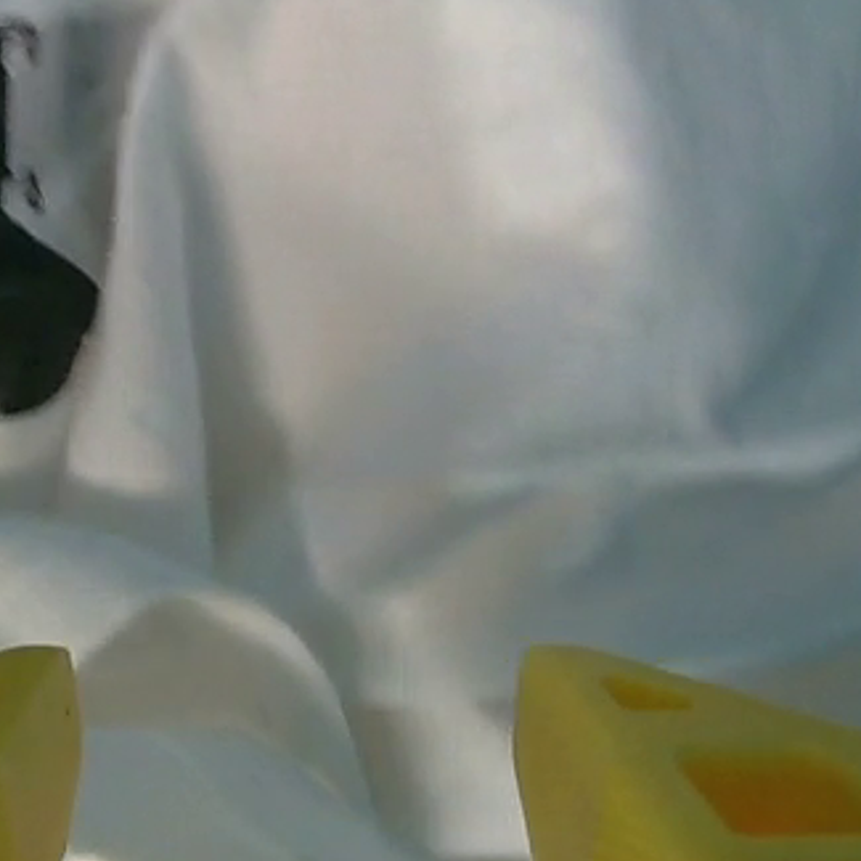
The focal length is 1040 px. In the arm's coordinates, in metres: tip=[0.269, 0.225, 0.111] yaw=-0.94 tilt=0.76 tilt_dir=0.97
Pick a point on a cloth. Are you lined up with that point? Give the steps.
Cloth: pixel (568, 109)
Going straight down, the gripper lands at: (423, 651)
Gap right in the picture: about 0.027 m
Gap up in the picture: about 0.072 m
Picture right, in the arm's axes = (cos(yaw), sin(yaw)) = (cos(-0.94), sin(-0.94)) = (0.590, -0.808)
Picture up, in the arm's axes = (-sin(yaw), cos(yaw)) = (0.808, 0.590)
Move = gap right * picture right + gap up * picture up = 0.027 * (0.590, -0.808) + 0.072 * (0.808, 0.590) = (0.074, 0.021) m
Target = tip + move = (0.269, 0.225) + (0.074, 0.021) = (0.343, 0.246) m
Distance to move = sqrt(0.074^2 + 0.021^2) = 0.077 m
Lined up (within 0.02 m)? 0.077 >= 0.02, so no
